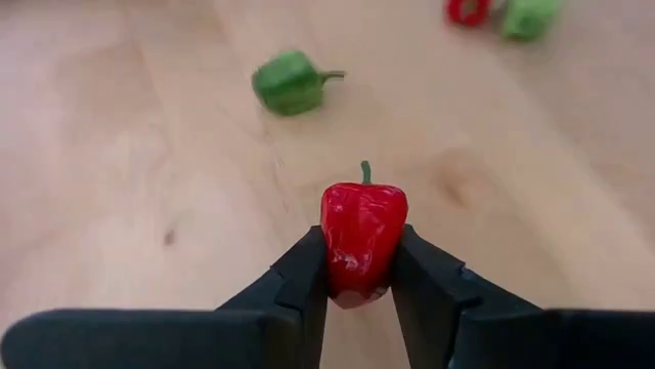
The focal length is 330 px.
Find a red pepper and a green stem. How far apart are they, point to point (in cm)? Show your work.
Red pepper: at (362, 206), depth ~ 8.7 cm
Green stem: at (331, 75), depth ~ 16.8 cm
Gap across the image ~ 6.2 cm
Depth gap = 16.8 - 8.7 = 8.1 cm
Straight-line distance = sqrt(gap across the image**2 + depth gap**2) = sqrt(6.2**2 + 8.1**2) = 10.2 cm
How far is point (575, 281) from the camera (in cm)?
13.1
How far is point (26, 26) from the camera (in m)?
0.177
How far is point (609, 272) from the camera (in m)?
0.133
